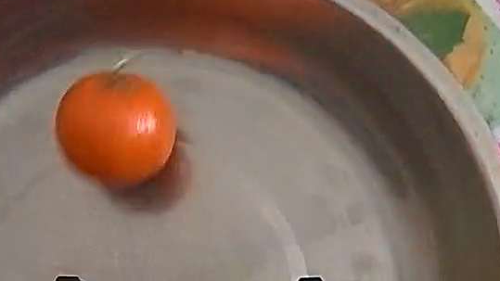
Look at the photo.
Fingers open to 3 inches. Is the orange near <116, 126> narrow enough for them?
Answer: Yep
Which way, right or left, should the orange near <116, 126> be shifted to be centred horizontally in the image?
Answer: Right
